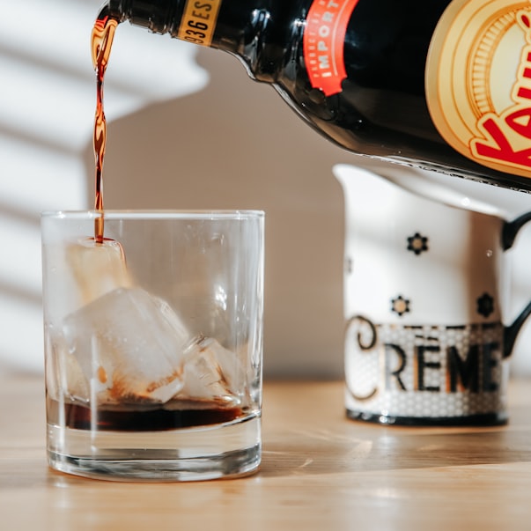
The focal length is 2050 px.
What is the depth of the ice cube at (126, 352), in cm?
80.5
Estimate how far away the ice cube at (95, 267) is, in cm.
81.1
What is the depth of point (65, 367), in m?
0.812
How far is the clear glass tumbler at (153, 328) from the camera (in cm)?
80.6
